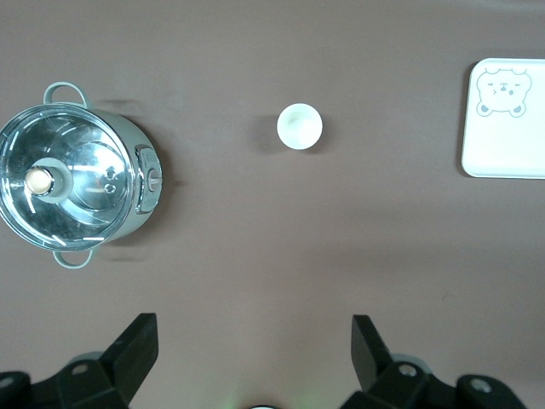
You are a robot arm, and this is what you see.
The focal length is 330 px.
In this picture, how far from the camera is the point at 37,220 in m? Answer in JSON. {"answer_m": 0.55}
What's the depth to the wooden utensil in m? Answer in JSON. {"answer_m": null}
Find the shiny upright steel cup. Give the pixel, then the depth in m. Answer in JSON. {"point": null, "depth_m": null}
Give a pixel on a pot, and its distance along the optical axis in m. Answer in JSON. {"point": [85, 183], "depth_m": 0.61}
